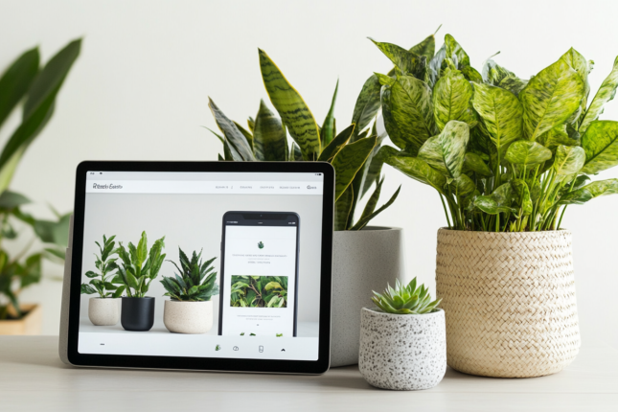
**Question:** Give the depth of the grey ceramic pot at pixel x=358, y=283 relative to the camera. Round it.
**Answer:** 70 centimeters

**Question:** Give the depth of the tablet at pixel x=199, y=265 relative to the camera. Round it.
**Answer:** 68 centimeters

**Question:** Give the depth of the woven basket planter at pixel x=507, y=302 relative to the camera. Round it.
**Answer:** 63 centimeters

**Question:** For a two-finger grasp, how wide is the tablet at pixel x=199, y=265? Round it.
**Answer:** 25 centimeters

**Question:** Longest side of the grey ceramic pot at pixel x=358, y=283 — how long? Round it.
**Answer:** 14 centimeters

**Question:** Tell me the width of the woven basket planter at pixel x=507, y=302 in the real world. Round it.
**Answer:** 14 centimeters

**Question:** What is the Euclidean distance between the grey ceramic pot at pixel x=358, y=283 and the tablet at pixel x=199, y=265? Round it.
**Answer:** 16 centimeters

